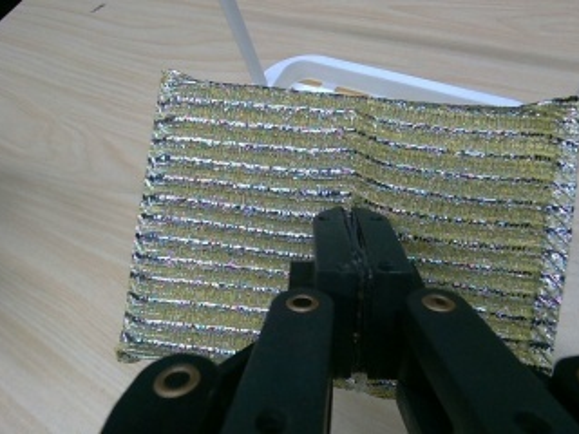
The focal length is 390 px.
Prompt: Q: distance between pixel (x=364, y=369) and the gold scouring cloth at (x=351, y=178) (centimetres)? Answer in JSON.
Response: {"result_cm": 5.8}

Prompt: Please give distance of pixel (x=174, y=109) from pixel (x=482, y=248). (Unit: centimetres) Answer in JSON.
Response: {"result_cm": 10.3}

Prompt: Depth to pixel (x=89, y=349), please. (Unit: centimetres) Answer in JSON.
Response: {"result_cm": 21.2}

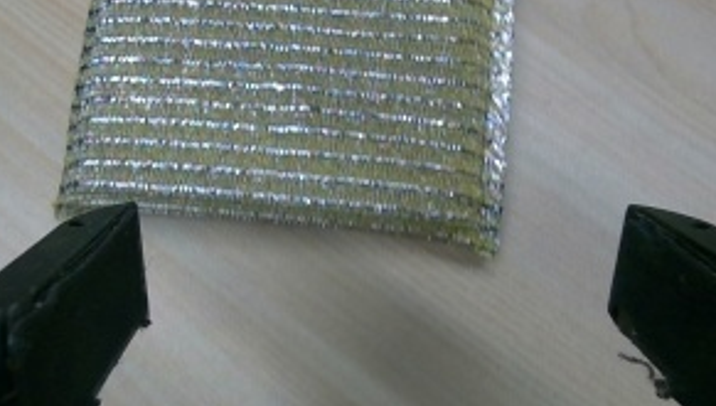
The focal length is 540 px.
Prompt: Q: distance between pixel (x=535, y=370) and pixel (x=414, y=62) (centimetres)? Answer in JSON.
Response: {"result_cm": 9.2}

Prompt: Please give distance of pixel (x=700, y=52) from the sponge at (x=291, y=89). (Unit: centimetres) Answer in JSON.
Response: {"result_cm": 12.5}

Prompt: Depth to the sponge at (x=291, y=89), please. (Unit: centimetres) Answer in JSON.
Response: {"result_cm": 15.4}

